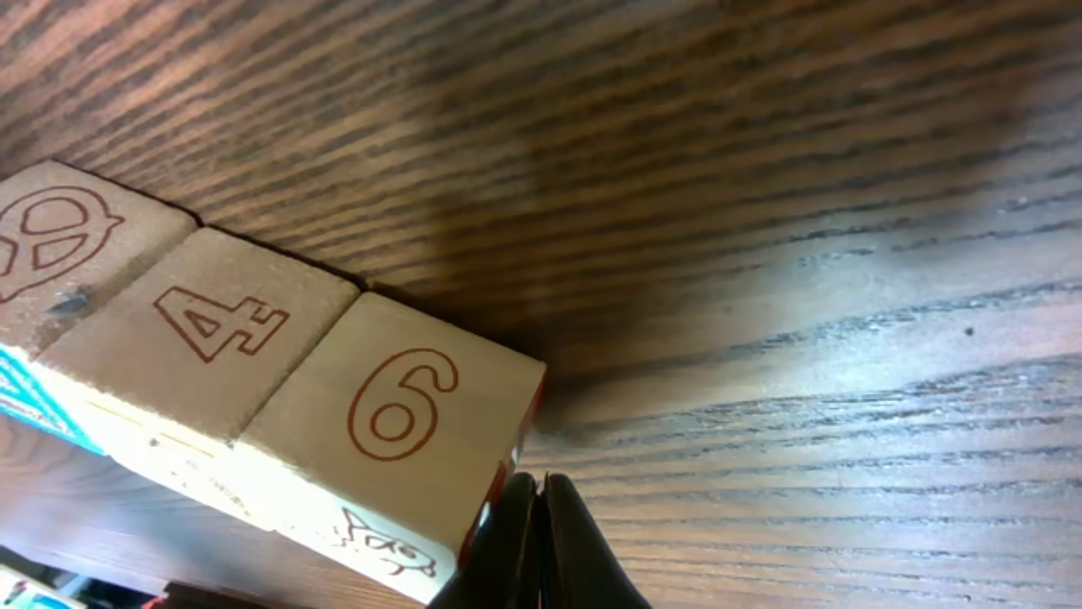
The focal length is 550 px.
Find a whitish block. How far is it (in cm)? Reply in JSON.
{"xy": [163, 373], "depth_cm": 7.0}
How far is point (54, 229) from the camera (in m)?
0.079
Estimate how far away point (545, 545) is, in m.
0.077
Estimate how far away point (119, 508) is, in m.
0.268
